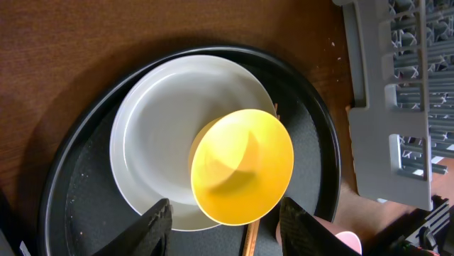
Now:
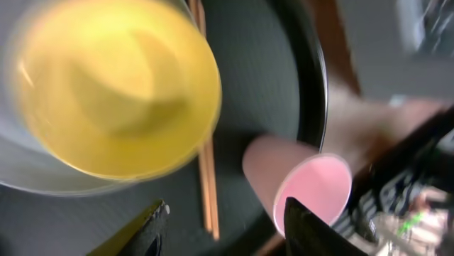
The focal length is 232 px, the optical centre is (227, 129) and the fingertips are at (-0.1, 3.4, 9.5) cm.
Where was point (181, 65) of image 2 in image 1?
[260, 150]
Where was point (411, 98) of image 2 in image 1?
[390, 200]
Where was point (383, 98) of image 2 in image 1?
[373, 197]
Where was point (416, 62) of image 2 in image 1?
[398, 177]
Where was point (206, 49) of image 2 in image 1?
[286, 138]
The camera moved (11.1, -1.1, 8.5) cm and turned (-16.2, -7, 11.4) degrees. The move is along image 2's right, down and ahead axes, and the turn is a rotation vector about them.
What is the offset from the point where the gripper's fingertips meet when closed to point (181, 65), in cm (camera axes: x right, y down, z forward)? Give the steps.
In image 1: (260, 150)
Lens distortion: small
With the camera's turn undone = (260, 150) rotated by (16.2, 7, -11.4) degrees = (287, 74)
Shift in x = 287 - 181 = 106 px
Pixels from centre = 287 - 227 = 60 px
Depth = (focal length * move right - pixels from centre * move ahead) / shift = (232 * 11.1 - 60 * 8.5) / 106 = (2575.2 - 510) / 106 = 2065.2 / 106 = 19.5 cm
Right of the camera = (x - centre x) * depth / focal length = (181 - 227) * 19.5 / 232 = -3.9 cm
Down from the camera = (y - centre y) * depth / focal length = (65 - 129) * 19.5 / 232 = -5.4 cm
Offset = (right, down, depth) - fingertips = (-3.9, -5.4, 19.5) - (-0.1, 3.4, 9.5) = (-3.8, -8.8, 10.0) cm
Between the fingers? no
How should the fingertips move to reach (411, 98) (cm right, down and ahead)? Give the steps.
In image 1: (390, 200)
Lens distortion: small, but the parallax is too slight for a reliable depth
Depth: about 24.2 cm
Right of the camera: about 19.5 cm
Down from the camera: about -3.2 cm
Offset = (right, down, depth) - fingertips = (19.5, -3.2, 24.2) - (-0.1, 3.4, 9.5) = (19.6, -6.6, 14.7) cm
Between the fingers? no
